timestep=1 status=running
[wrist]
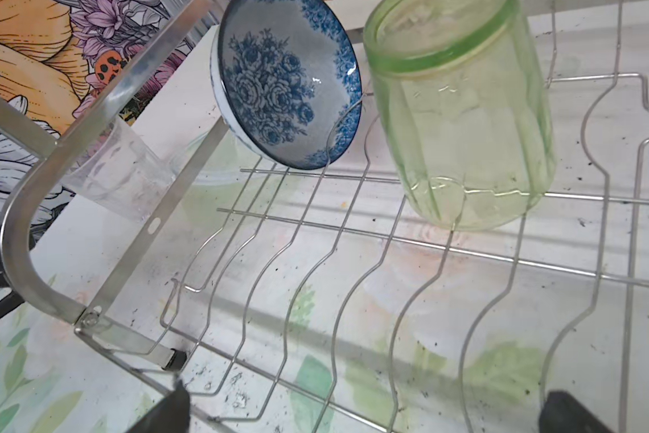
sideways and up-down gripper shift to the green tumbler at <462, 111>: Right: 4 cm; up: 5 cm
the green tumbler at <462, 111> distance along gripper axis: 8 cm
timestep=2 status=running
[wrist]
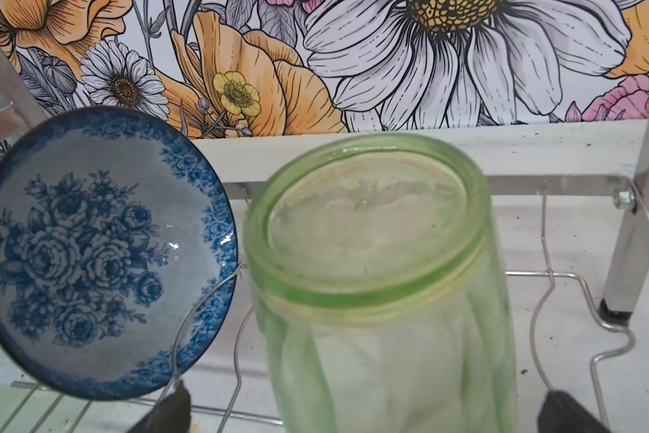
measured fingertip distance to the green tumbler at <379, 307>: 3 cm
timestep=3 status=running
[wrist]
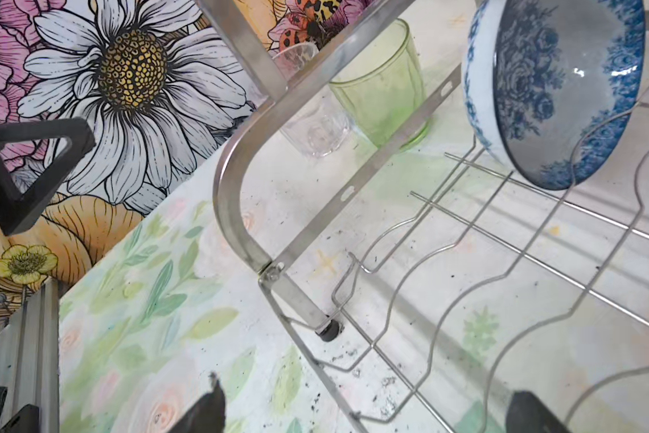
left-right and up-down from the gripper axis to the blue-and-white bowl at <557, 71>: Right: 12 cm; up: 4 cm
